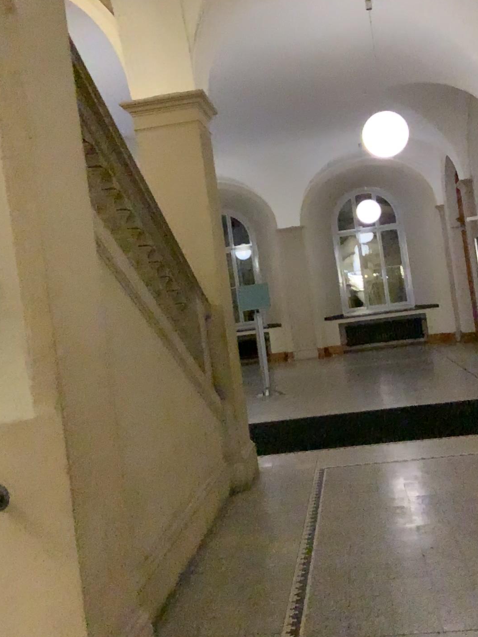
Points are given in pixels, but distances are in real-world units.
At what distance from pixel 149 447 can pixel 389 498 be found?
188cm

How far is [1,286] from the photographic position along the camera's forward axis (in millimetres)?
2477

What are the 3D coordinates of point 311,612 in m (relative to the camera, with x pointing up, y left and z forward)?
(-1.36, -0.34, 3.42)

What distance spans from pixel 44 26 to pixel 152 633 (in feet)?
8.84

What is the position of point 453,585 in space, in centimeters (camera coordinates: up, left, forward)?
(-127, -102, 349)

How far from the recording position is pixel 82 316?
9.04ft

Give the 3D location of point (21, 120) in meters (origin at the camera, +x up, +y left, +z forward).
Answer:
(0.72, 0.80, 2.62)

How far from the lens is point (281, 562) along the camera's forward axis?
4.11m

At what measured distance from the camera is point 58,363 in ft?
8.66

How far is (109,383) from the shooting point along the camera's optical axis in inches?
129

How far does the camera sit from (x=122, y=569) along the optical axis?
2.94 metres

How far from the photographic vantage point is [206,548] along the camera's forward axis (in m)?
4.49

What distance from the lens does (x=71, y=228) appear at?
2822 mm

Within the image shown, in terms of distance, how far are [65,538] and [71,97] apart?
5.80ft

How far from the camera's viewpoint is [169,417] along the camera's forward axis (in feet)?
14.9
